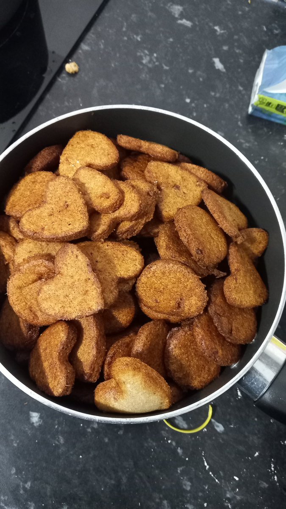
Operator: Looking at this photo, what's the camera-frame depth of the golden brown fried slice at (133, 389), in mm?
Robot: 360 mm
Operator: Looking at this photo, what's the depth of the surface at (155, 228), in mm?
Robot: 425 mm
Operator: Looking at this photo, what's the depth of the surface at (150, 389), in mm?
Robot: 361 mm
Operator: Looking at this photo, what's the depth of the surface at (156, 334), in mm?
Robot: 393 mm
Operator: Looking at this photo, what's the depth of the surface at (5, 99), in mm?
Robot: 518 mm
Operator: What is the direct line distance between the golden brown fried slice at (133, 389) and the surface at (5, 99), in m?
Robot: 0.327 m
